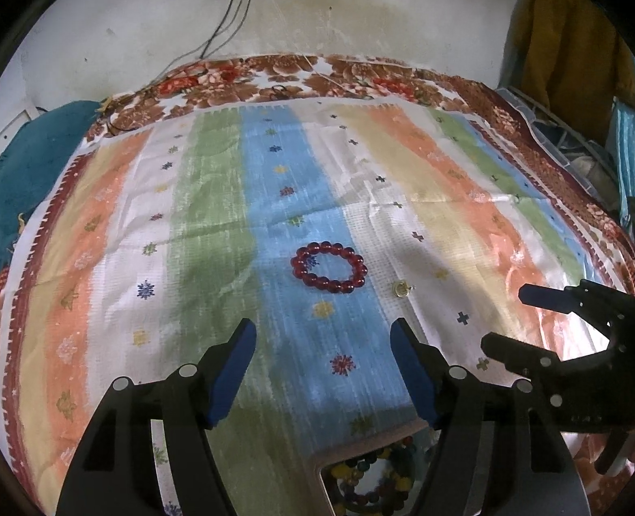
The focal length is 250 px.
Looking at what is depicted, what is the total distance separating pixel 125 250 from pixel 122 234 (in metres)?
0.034

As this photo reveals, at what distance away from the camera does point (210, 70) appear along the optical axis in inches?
23.20

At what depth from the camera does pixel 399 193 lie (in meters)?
0.347

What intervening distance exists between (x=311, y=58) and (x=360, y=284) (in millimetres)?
782

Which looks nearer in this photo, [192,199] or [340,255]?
[340,255]

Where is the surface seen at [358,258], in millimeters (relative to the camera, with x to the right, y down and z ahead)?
(45, 0, 275)

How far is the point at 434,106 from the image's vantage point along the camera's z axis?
0.649 metres

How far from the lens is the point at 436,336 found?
226 millimetres

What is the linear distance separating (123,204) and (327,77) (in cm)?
66.0

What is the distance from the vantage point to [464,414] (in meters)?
0.052

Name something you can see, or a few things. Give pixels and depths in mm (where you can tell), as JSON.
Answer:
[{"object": "teal pillow", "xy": [38, 155]}, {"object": "striped cloth", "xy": [460, 188], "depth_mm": 384}, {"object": "yellow cloth", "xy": [569, 50]}, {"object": "red bead bracelet", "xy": [329, 267]}, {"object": "pink box", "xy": [359, 447]}, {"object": "floral bedspread", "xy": [277, 78], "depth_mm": 602}]

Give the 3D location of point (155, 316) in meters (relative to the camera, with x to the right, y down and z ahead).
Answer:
(-0.167, 0.060, 0.212)

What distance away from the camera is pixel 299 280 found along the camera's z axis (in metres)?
0.257

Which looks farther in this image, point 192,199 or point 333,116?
point 333,116

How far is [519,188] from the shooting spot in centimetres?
44.0

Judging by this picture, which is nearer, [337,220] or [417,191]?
[337,220]

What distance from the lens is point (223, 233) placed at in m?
0.285

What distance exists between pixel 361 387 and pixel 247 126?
48.2 cm
